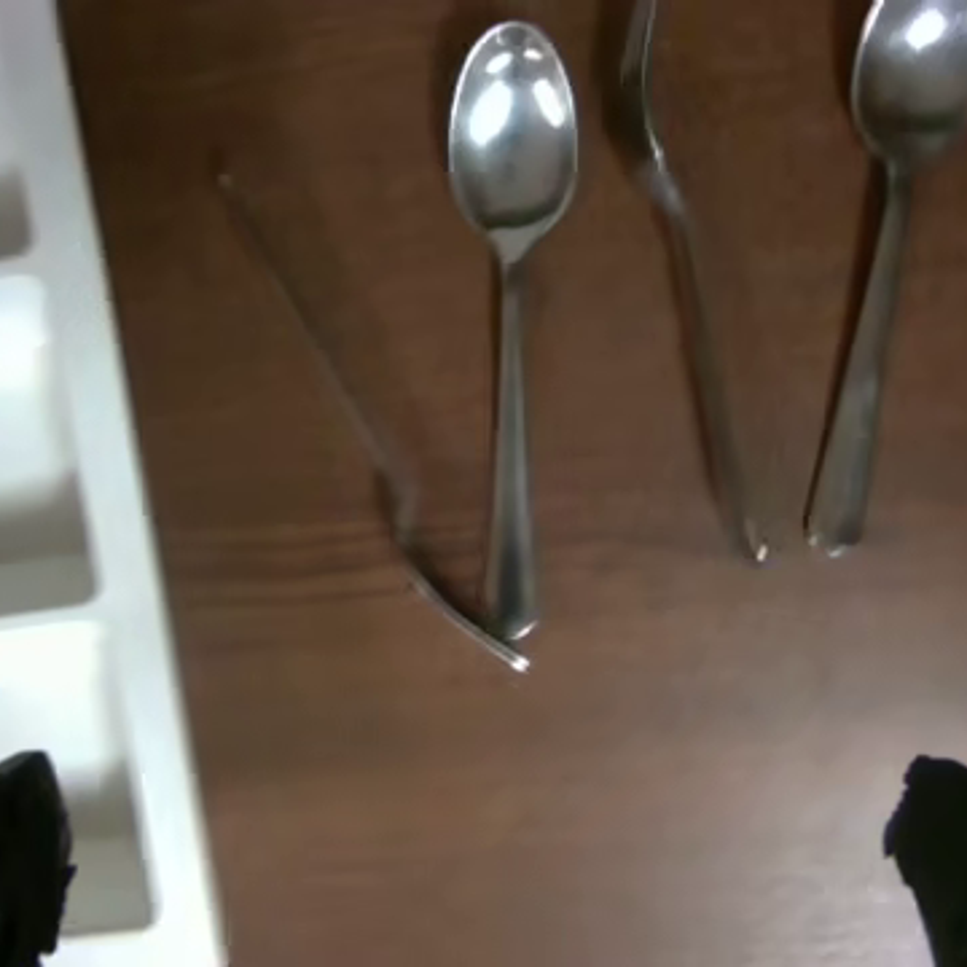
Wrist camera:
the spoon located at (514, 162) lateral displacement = right 1.0cm
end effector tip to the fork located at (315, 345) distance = 22.3cm
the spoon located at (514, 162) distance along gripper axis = 21.9cm
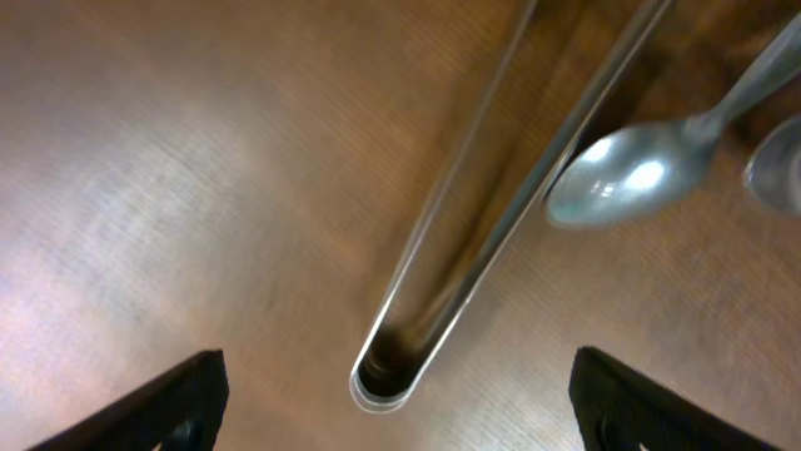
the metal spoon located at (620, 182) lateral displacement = right 6.3cm
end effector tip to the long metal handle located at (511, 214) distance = 6.6cm
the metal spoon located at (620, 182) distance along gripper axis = 3.7cm
